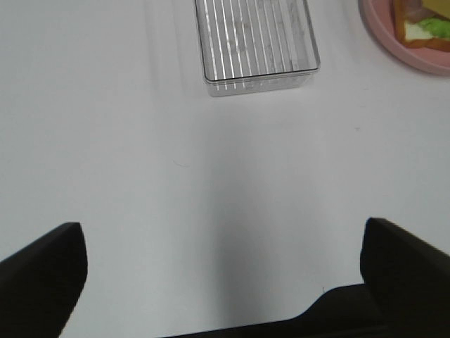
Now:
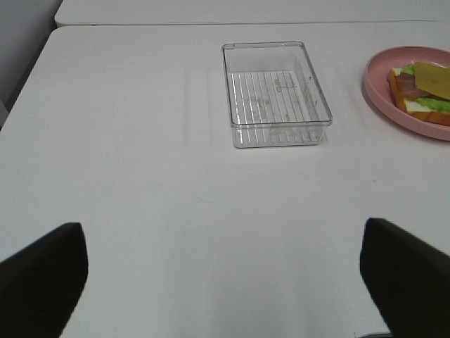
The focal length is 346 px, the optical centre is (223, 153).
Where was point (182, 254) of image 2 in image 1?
[165, 228]
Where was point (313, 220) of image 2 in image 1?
[293, 180]
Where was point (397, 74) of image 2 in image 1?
out of view
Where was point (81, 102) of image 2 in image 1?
[20, 39]
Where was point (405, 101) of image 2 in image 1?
[406, 24]
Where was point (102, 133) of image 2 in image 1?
[55, 85]
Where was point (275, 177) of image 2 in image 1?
[256, 132]
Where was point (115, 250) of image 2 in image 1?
[98, 229]
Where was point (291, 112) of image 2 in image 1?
[274, 41]
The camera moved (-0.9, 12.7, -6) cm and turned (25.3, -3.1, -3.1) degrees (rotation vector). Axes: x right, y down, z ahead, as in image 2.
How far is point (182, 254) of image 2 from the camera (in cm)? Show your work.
Same point in image 1: (165, 228)
Lens distortion: small
Without the rotation = (165, 228) rotated by (-25.3, 3.1, 3.1) degrees = (164, 413)
Parallax in y = 413 - 254 = 159 px
Pixels from centre = 413 - 153 = 260 px
Depth = (focal length * move down - pixels from centre * move ahead) / parallax = (346 * 12.7 - 260 * (-6)) / 159 = (4394.2 - (-1560)) / 159 = 5954.2 / 159 = 37.4 cm
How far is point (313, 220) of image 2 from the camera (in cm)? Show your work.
Same point in image 1: (293, 180)
Lens distortion: small
Without the rotation = (293, 180) rotated by (-25.3, 3.1, 3.1) degrees = (319, 358)
Parallax in y = 358 - 220 = 138 px
Pixels from centre = 358 - 153 = 205 px
Depth = (focal length * move down - pixels from centre * move ahead) / parallax = (346 * 12.7 - 205 * (-6)) / 138 = (4394.2 - (-1230)) / 138 = 5624.2 / 138 = 40.8 cm
